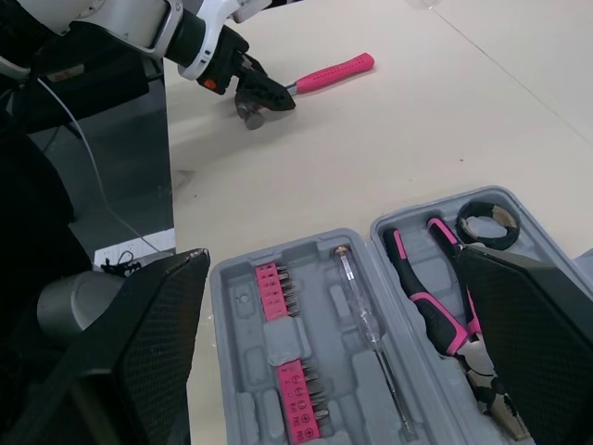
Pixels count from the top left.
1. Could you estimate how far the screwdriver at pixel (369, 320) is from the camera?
251 mm
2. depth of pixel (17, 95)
323 mm
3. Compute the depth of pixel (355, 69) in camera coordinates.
446 mm
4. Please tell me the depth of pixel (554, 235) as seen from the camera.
281 mm
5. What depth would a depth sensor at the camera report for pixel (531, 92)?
395 mm
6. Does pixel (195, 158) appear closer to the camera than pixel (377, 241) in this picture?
no
